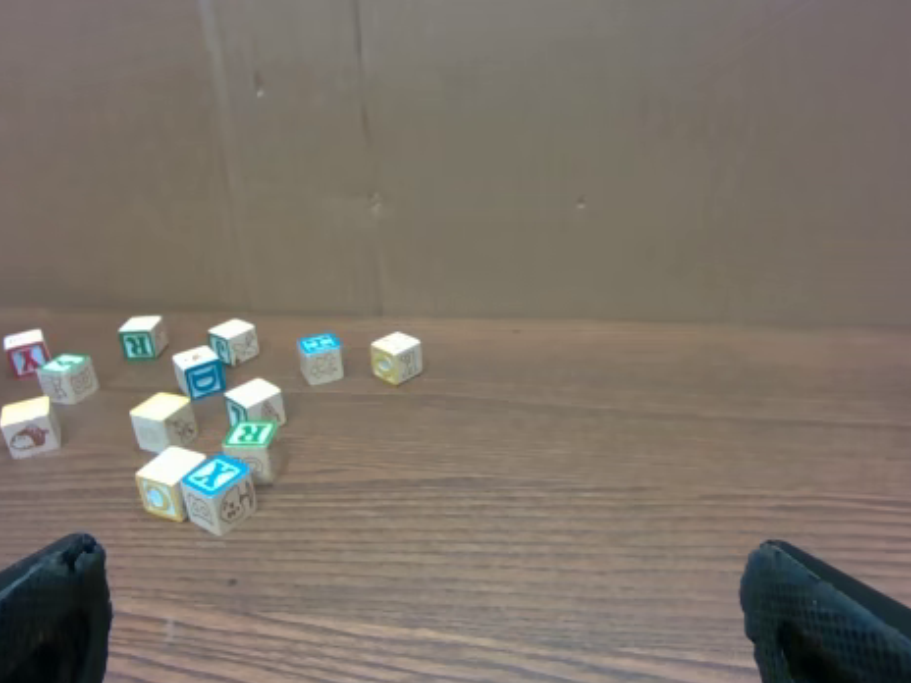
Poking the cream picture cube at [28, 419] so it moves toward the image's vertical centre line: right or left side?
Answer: left
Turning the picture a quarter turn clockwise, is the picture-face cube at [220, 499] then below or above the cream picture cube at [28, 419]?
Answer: below
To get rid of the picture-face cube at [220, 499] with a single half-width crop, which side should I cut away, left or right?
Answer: left
